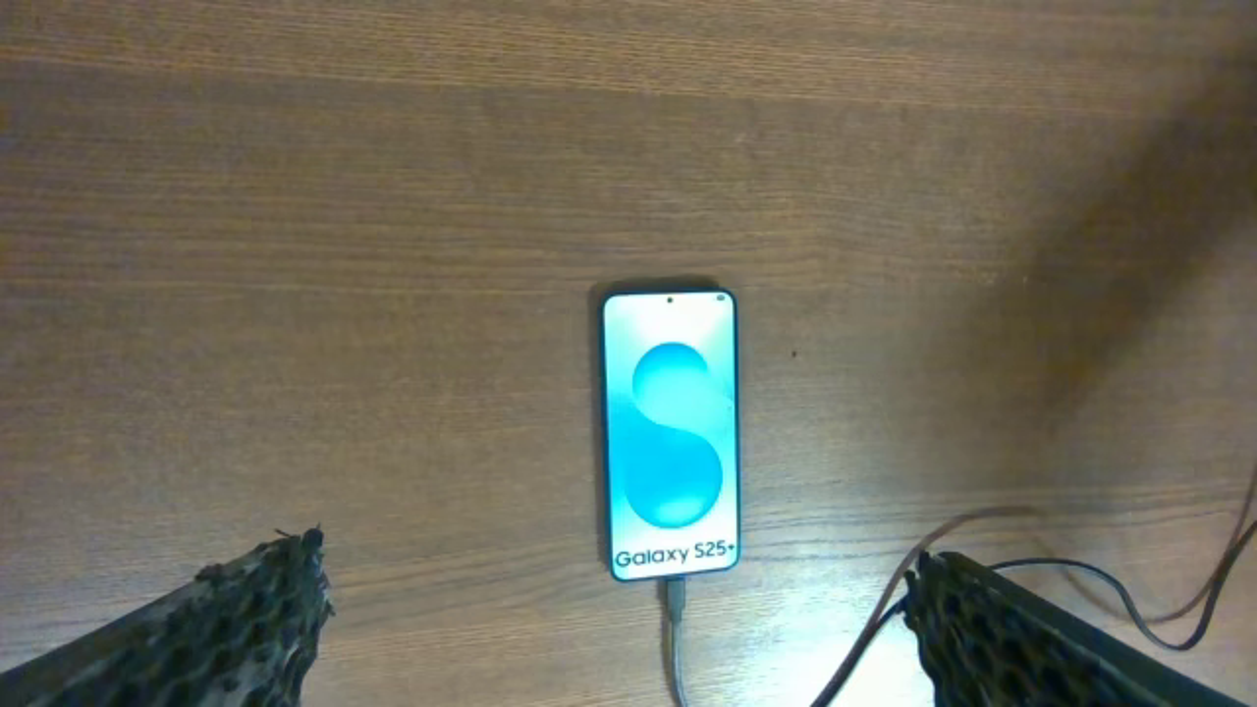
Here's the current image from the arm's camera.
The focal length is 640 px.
Q1. For a 0.05 meters opening, is the phone narrow enough?
A1. no

Q2. Estimate the physical length of the phone from the picture.
A2. I make the phone about 0.156 meters.

Q3. From the camera, how far is the phone?
A3. Its depth is about 0.342 meters.

